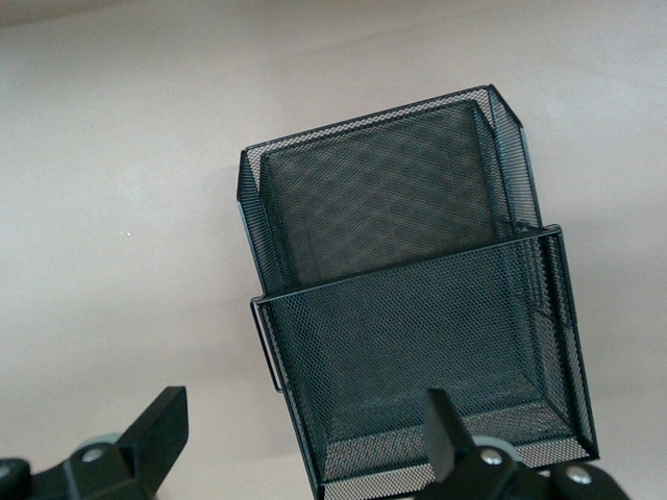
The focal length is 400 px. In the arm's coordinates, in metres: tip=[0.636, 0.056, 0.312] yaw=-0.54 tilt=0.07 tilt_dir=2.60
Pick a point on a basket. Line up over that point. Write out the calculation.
Basket: at (441, 302)
Spot straight below the gripper: (342, 271)
Gap right in the picture ≈ 0.115 m
Gap up in the picture ≈ -0.037 m
Picture right, in the arm's axes = (cos(yaw), sin(yaw)) = (cos(-0.54), sin(-0.54)) = (0.858, -0.514)
Picture up, in the arm's axes = (-sin(yaw), cos(yaw)) = (0.514, 0.858)
Move = gap right × picture right + gap up × picture up = 0.115 × (0.858, -0.514) + (-0.037) × (0.514, 0.858) = (0.080, -0.091) m
Target = tip + move = (0.636, 0.056) + (0.080, -0.091) = (0.716, -0.035) m
Length of the move = √(0.080² + (-0.091)²) = 0.121 m
Lined up before the move (within 0.02 m)? 0.121 ≥ 0.02, so no
